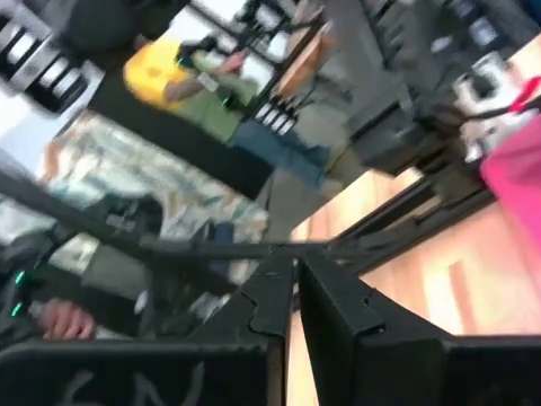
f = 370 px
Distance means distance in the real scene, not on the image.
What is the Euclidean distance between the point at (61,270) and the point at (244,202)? The distance is about 164cm.
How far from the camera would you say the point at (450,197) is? Maybe 38cm.
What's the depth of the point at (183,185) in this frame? It's 318cm away.
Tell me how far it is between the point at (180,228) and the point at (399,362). 285cm
